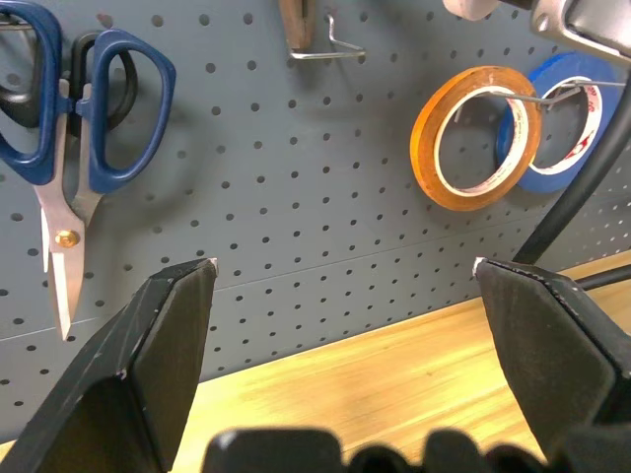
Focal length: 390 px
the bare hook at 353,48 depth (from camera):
0.243 m
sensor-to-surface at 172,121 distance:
0.225 m
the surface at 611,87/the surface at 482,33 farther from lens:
the surface at 611,87
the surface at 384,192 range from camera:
0.309 m
